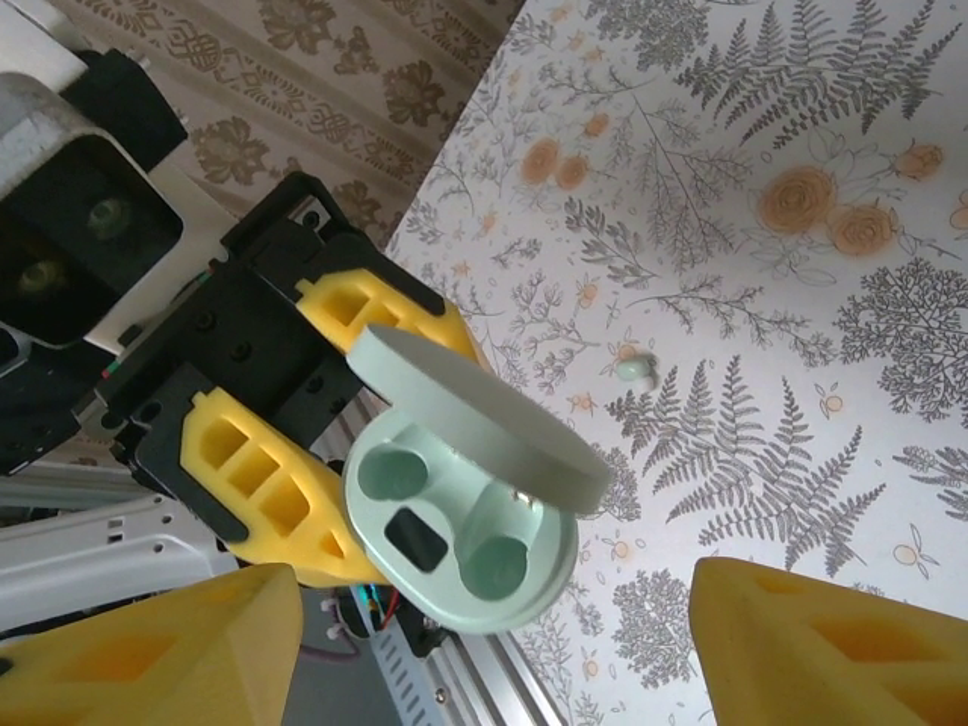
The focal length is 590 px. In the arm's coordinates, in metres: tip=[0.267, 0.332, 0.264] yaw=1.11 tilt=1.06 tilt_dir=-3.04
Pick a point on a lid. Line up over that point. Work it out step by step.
Lid: pixel (492, 424)
Spot straight below the gripper: (880, 589)
Gap right in the picture ≈ 0.005 m (as if seen from straight overhead; perspective puts the point's pixel left of the landing spot)
Gap up in the picture ≈ 0.025 m
Picture right, in the arm's axes = (cos(yaw), sin(yaw)) = (cos(1.11), sin(1.11)) = (0.445, 0.896)
Picture up, in the arm's axes = (-sin(yaw), cos(yaw)) = (-0.896, 0.445)
Move = gap right × picture right + gap up × picture up = 0.005 × (0.445, 0.896) + 0.025 × (-0.896, 0.445) = (-0.020, 0.016) m
Goal = tip + move = (0.267, 0.332) + (-0.020, 0.016) = (0.247, 0.348) m
Distance to move = √((-0.020)² + 0.016²) = 0.026 m
Lined up before moving (within 0.02 m)? 0.026 ≥ 0.02, so no
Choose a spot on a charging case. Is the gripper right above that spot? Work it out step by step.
Charging case: pixel (469, 483)
Spot straight below the gripper: (880, 589)
Gap right in the picture ≈ -0.022 m
Gap up in the picture ≈ 0.022 m
Picture right, in the arm's axes = (cos(yaw), sin(yaw)) = (cos(1.11), sin(1.11)) = (0.445, 0.896)
Picture up, in the arm's axes = (-sin(yaw), cos(yaw)) = (-0.896, 0.445)
Move = gap right × picture right + gap up × picture up = -0.022 × (0.445, 0.896) + 0.022 × (-0.896, 0.445) = (-0.030, -0.010) m
Goal = tip + move = (0.267, 0.332) + (-0.030, -0.010) = (0.237, 0.322) m
Distance to move = √((-0.030)² + (-0.010)²) = 0.032 m
Lined up (within 0.02 m)? 0.032 ≥ 0.02, so no
